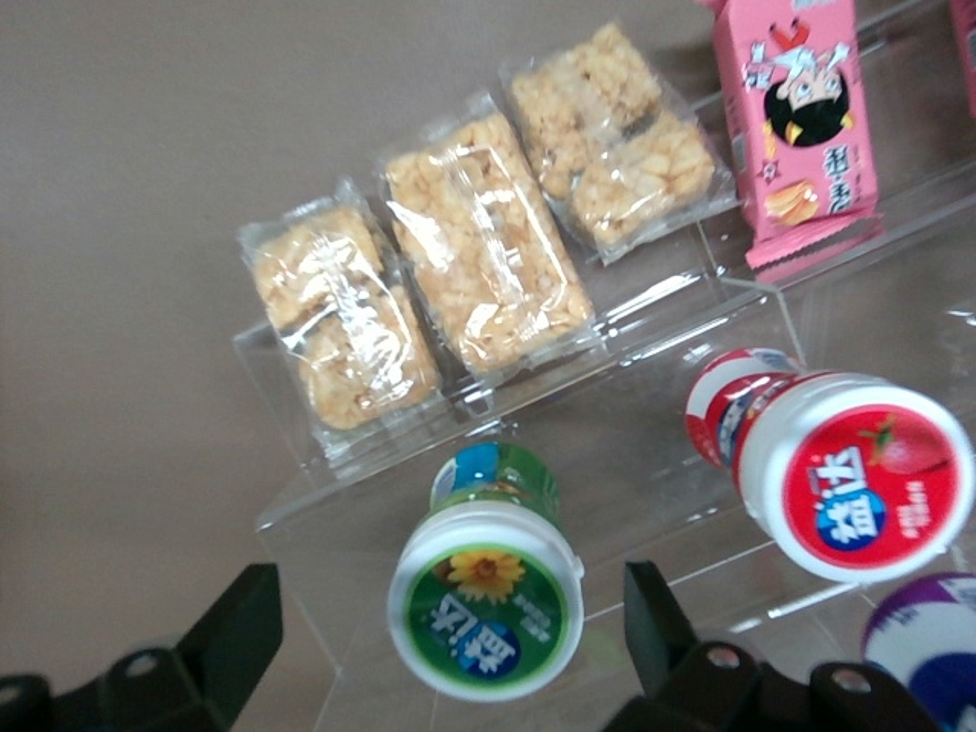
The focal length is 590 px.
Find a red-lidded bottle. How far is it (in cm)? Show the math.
Position in the image: (854, 488)
Opposite edges: (799, 566), (851, 372)
Span in the image = sqrt((851 - 799)**2 + (566 - 372)**2) = 201 px
Physical span ~ 5.4 cm
Depth = focal length * physical span / span in the image = 590 * 5.4 / 201 = 15.9 cm
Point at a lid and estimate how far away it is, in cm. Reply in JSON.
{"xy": [450, 629], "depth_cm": 16.1}
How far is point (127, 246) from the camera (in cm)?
32.4
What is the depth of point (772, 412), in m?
0.163
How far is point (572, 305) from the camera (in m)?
0.261
